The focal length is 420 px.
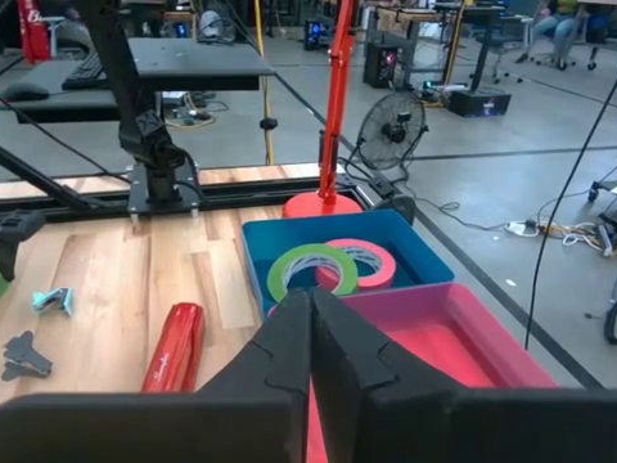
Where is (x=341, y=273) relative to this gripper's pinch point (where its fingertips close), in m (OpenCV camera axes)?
(0.042, 0.037, 0.455)

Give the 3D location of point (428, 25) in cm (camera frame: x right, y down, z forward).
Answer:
(153.3, -265.8, 552.0)

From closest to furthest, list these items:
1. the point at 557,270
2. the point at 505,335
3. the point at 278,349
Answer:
the point at 278,349 < the point at 505,335 < the point at 557,270

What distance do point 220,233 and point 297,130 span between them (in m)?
3.16

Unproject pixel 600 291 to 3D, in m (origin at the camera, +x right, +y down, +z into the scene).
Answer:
(1.385, 0.285, 2.101)

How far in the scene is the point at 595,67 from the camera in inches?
250.60

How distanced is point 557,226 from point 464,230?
584 millimetres

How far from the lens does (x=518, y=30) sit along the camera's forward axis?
5361mm

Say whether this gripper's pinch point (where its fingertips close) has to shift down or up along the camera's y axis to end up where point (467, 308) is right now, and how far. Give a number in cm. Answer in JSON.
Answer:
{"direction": "down", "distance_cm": 7.4}

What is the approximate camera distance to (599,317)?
1.94m

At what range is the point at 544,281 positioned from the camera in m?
2.13

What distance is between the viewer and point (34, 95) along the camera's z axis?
42.41 inches

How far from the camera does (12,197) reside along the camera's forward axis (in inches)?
28.44

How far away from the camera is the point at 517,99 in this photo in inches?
199.06

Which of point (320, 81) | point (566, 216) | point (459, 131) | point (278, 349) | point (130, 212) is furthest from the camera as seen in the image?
point (320, 81)

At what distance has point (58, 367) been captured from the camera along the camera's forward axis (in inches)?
17.67

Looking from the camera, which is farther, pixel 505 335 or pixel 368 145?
pixel 368 145

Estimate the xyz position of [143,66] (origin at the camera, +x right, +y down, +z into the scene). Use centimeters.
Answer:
(-47.7, -47.7, 116.2)

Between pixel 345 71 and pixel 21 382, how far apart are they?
0.58 metres

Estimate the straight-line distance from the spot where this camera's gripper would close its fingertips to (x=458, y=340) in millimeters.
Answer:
483

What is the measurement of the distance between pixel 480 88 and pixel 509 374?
513.7 cm

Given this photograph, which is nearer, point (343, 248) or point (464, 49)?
point (343, 248)

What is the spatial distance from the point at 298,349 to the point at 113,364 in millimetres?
469

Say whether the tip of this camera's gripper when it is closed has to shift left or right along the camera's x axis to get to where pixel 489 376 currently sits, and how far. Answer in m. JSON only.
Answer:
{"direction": "right", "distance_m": 0.205}

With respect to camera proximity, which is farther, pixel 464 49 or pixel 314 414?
pixel 464 49

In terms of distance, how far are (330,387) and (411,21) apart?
18.406ft

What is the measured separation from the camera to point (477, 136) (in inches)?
154.07
